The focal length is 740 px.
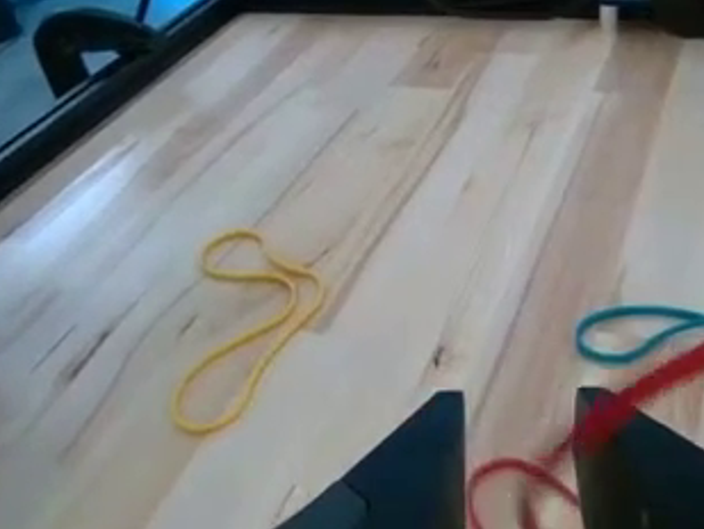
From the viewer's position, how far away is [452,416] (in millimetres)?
94

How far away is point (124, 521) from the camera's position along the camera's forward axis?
0.268 metres

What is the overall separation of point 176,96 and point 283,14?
13.7 centimetres

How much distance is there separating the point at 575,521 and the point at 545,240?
5.68 inches

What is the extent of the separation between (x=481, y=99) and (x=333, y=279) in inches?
6.76

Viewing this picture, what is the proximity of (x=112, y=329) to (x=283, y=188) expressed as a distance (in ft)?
0.390

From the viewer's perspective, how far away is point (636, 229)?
32.5 cm

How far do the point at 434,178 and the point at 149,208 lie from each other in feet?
0.519

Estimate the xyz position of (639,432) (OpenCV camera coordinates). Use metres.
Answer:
(0.034, 0.020, 0.084)

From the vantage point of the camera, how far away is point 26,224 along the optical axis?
0.439 meters

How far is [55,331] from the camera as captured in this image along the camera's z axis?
0.359 m

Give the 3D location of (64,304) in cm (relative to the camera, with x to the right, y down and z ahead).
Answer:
(-13.5, 2.0, 37.5)

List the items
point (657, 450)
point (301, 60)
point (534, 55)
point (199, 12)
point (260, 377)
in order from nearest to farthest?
point (657, 450), point (260, 377), point (534, 55), point (301, 60), point (199, 12)

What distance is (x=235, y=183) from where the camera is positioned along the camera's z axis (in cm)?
42.8

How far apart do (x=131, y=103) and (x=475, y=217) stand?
0.288 meters

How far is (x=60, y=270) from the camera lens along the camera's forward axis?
1.307ft

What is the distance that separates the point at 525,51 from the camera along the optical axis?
48.5 centimetres

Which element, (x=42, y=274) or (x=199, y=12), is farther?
(x=199, y=12)

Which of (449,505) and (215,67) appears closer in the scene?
(449,505)

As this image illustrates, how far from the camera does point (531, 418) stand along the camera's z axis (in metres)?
0.260

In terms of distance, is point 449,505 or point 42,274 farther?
point 42,274

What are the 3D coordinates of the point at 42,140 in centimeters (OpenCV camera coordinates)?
(-18.7, -7.6, 48.6)

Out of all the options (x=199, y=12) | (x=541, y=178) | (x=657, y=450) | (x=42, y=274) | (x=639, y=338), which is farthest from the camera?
(x=199, y=12)
